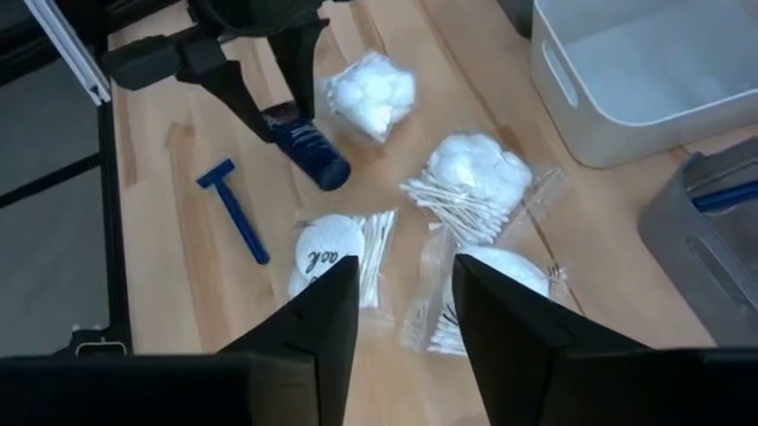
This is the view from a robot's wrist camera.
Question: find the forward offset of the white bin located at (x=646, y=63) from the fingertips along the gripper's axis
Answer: around 10.1 in

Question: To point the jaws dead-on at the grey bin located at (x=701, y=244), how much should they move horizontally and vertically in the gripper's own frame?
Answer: right 6.8 in, then down 1.5 in

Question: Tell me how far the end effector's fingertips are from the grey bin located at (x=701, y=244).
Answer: around 8.1 in

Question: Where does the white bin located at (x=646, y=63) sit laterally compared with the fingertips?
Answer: right 8.6 in

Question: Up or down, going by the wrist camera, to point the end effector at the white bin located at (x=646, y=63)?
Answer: up

